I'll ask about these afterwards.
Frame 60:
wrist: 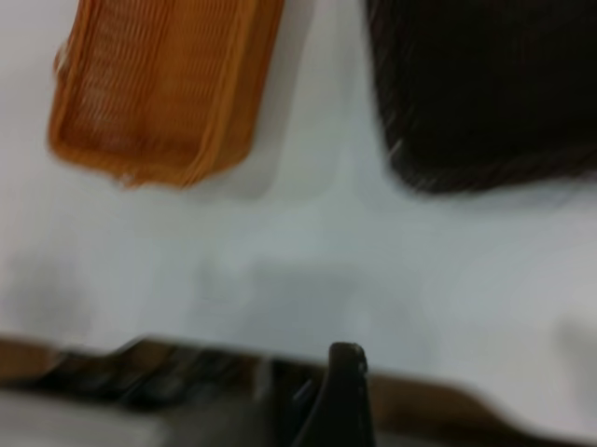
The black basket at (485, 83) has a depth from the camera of 16.6 inches.
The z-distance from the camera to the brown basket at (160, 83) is 21.9 inches.
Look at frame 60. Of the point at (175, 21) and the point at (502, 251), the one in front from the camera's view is the point at (502, 251).
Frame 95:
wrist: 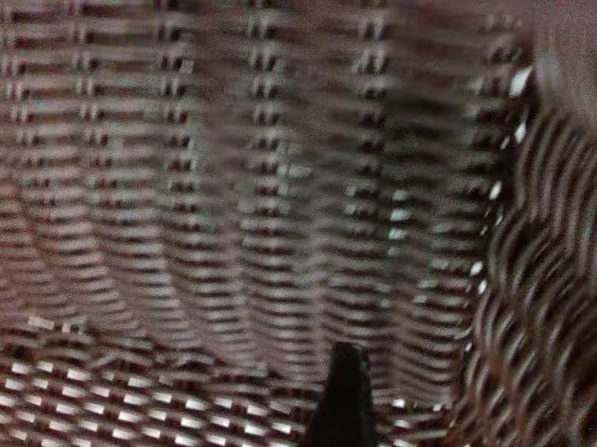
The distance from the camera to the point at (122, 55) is 5.9 inches.
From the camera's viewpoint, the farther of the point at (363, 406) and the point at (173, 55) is the point at (173, 55).
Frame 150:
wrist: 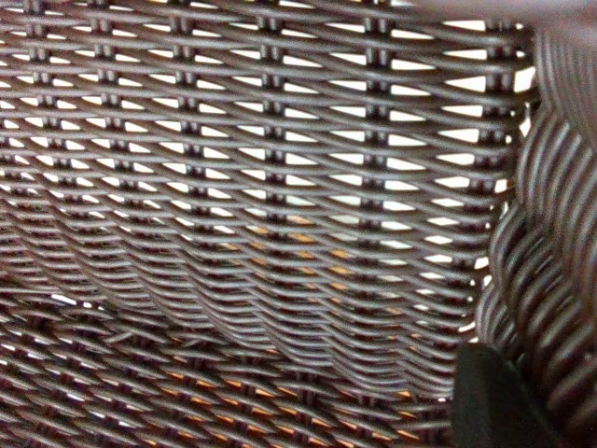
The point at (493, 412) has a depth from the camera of 3.8 inches.
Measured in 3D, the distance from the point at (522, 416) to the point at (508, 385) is 0.4 inches.
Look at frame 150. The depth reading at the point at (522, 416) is 3.7 inches.
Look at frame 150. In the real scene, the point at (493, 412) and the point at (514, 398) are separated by 0.3 inches, point to point.
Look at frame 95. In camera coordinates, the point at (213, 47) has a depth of 5.6 inches.
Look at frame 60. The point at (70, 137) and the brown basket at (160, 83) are 3.9 inches apart.
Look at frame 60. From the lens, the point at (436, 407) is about 16.5 inches away.
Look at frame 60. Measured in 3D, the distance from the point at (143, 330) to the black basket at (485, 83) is 15.3 inches.
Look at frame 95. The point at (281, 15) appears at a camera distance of 5.2 inches.
